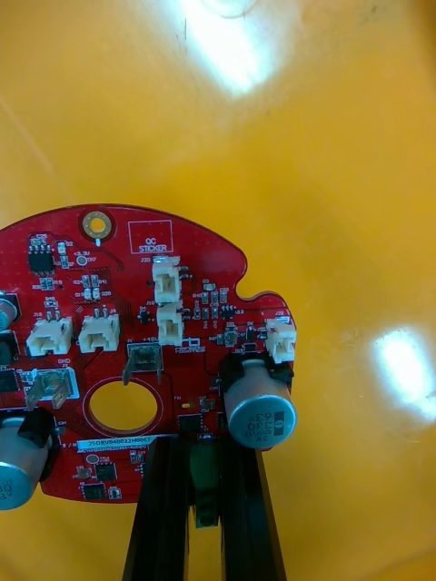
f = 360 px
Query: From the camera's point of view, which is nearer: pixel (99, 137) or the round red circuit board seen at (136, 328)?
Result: Closer: the round red circuit board seen at (136, 328)
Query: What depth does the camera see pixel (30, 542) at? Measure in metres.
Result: It's about 0.165 m away.
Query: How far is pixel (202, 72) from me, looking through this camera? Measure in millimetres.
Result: Roughly 110 mm.
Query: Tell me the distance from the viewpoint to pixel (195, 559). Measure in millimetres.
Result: Close to 173 mm.
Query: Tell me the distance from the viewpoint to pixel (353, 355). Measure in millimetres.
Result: It's roughly 141 mm from the lens.
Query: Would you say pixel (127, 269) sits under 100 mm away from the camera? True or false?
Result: True.
